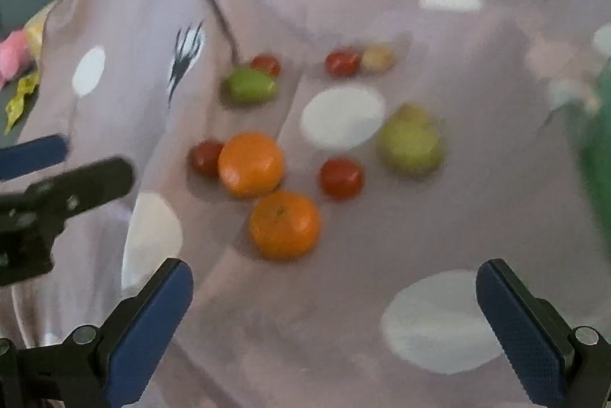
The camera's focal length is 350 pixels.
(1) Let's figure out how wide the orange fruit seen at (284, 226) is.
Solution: I'd say 42 millimeters.
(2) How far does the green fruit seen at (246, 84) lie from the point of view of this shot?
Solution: I'd estimate 292 millimeters.
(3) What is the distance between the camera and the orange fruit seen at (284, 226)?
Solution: I'd estimate 194 millimeters.
